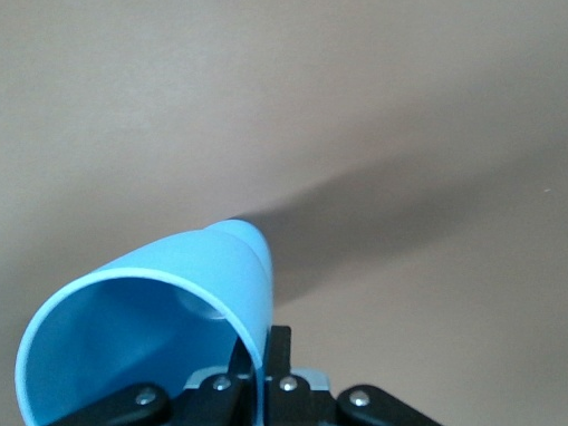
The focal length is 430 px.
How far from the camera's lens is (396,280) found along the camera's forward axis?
382mm

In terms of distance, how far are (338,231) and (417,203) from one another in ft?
0.233

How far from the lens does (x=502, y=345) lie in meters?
0.395

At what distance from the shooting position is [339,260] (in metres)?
0.379

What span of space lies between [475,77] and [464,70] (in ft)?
0.035

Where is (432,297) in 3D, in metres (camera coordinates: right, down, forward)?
(0.133, 0.075, 0.385)

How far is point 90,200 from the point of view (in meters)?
0.374

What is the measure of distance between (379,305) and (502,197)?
141 mm

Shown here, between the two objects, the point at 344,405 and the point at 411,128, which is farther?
the point at 411,128

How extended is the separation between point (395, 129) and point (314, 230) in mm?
108

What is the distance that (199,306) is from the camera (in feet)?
0.773

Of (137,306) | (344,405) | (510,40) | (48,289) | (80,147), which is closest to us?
(344,405)

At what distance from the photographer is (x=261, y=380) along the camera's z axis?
133 millimetres

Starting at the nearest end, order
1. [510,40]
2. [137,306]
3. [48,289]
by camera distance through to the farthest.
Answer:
[137,306]
[510,40]
[48,289]

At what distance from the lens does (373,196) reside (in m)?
0.363

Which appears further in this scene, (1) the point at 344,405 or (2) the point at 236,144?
(2) the point at 236,144

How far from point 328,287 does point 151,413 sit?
11.35 inches

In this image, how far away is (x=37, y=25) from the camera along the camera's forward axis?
1.108 feet

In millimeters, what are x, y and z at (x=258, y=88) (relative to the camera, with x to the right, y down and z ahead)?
(-20, -100, 344)

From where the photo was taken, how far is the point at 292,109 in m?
0.347

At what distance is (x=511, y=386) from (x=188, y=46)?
420 millimetres

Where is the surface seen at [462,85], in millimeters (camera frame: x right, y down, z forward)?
(143, -102, 336)

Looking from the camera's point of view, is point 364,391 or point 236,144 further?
point 236,144
